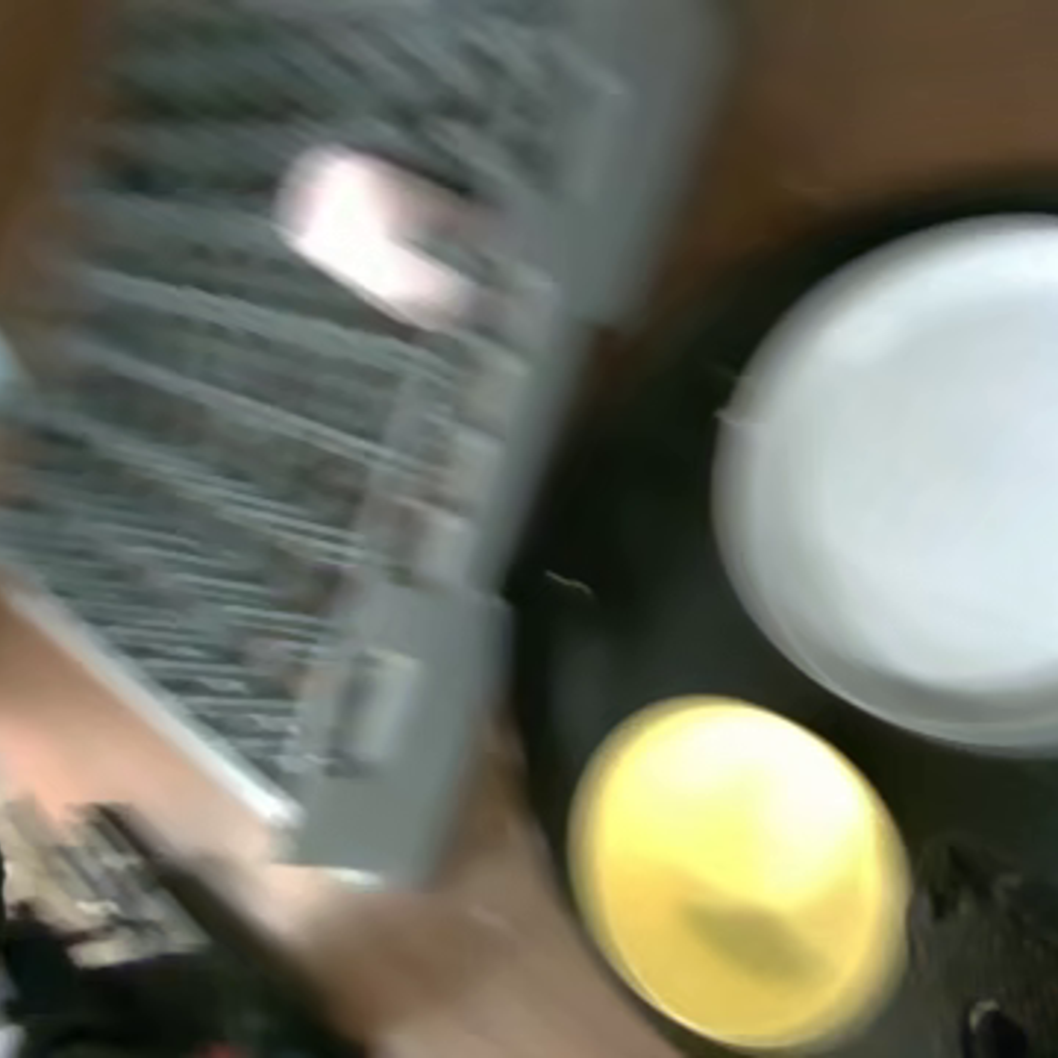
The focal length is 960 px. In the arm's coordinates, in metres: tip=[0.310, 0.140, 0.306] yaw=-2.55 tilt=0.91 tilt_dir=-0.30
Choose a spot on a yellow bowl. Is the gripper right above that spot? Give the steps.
Yellow bowl: pixel (736, 847)
Where the gripper would land: (1023, 793)
Error right in the picture: about -0.107 m
Error up in the picture: about -0.025 m
Picture right, in the arm's axes = (cos(yaw), sin(yaw)) = (cos(-2.55), sin(-2.55)) = (-0.830, -0.558)
Picture up, in the arm's axes = (-sin(yaw), cos(yaw)) = (0.558, -0.830)
Move = error right * picture right + error up * picture up = -0.107 * (-0.830, -0.558) + (-0.025) * (0.558, -0.830) = (0.075, 0.080) m
New position = tip + move = (0.310, 0.140) + (0.075, 0.080) = (0.385, 0.220) m
Distance to move = sqrt(0.075^2 + 0.080^2) = 0.110 m
Lined up (within 0.02 m)? 0.110 >= 0.02, so no
